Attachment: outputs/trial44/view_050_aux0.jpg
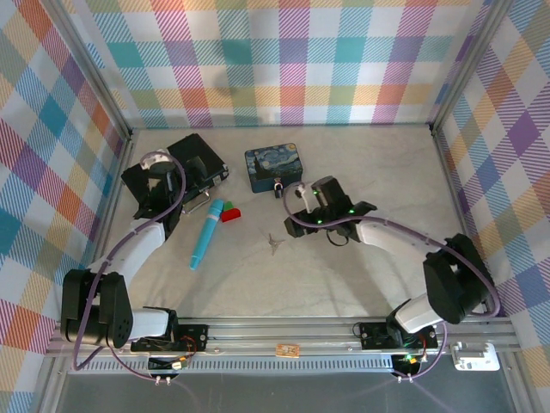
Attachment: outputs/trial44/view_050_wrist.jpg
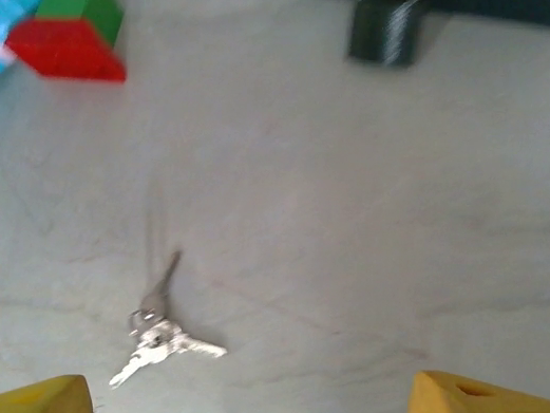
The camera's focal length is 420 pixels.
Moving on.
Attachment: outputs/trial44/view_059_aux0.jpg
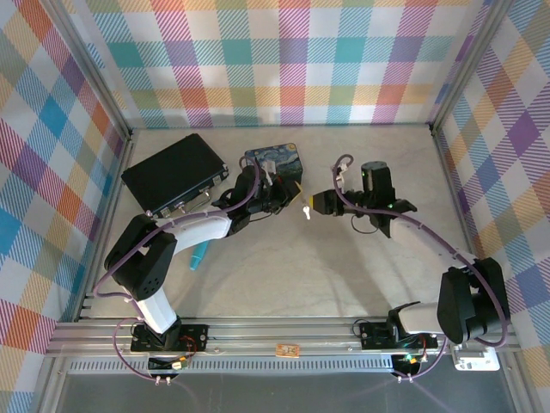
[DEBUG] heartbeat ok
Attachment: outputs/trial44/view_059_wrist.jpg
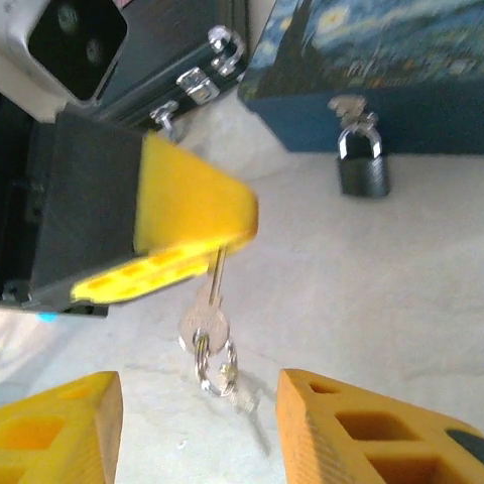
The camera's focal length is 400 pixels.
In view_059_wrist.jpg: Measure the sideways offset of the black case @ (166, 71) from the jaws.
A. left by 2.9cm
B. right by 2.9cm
A
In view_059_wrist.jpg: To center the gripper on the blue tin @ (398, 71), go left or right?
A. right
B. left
A
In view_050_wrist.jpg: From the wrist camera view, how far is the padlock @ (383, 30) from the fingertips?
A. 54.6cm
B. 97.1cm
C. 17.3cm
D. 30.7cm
C
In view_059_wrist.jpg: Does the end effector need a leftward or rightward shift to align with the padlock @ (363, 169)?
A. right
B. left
A
